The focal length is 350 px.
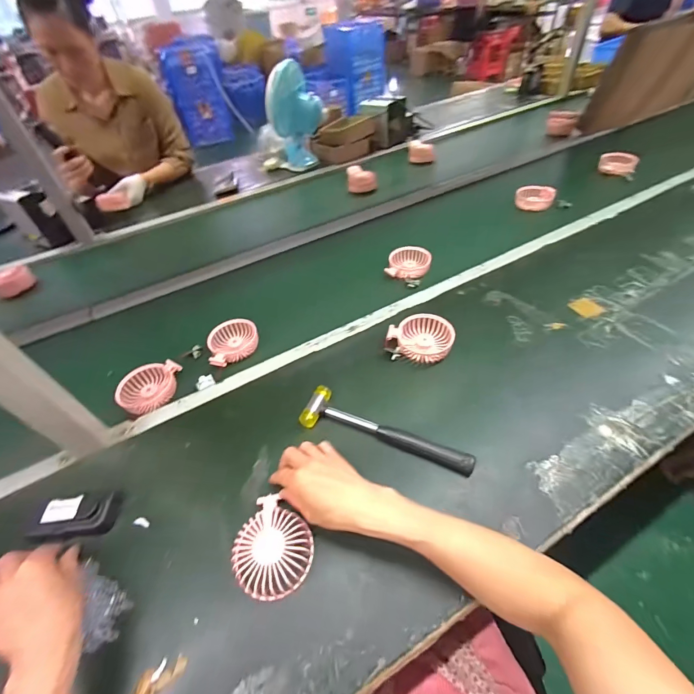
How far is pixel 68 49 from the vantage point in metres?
0.997

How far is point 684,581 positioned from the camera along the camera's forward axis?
2.856 feet

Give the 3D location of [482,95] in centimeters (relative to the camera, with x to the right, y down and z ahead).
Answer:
(66.6, -123.9, 171.2)

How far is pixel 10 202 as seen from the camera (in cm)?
91.3

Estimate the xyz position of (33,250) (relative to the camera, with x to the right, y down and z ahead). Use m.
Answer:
(-0.888, -0.274, 0.984)

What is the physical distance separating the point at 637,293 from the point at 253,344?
71.3cm

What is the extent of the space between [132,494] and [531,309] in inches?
27.47

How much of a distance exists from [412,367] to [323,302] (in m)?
0.441

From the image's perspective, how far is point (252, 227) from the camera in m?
1.261

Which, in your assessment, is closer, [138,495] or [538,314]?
[138,495]

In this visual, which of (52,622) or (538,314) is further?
(538,314)

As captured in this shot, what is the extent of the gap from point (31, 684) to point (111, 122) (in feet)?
4.774

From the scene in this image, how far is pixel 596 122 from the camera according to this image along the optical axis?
1176 mm

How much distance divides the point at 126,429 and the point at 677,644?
1.307 meters

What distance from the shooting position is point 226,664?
13.41 inches

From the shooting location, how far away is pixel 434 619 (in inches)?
13.98

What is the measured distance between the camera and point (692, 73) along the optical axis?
1.149m

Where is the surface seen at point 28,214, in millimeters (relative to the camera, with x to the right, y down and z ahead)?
(-857, -357, 934)

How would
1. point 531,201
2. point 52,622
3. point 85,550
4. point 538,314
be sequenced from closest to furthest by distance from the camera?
point 52,622
point 85,550
point 538,314
point 531,201

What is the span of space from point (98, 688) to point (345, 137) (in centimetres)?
145.6

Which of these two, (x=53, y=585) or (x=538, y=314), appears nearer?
(x=53, y=585)

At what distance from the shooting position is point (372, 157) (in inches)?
48.27

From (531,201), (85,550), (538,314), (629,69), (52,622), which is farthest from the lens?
(629,69)
